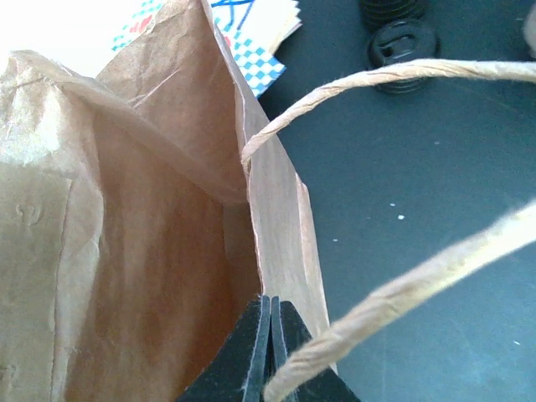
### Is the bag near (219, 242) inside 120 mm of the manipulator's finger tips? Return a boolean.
False

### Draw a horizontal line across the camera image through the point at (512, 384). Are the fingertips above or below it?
Above

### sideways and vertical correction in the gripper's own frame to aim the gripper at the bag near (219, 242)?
56 mm left, then 115 mm down

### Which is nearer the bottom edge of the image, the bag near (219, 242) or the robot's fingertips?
The robot's fingertips

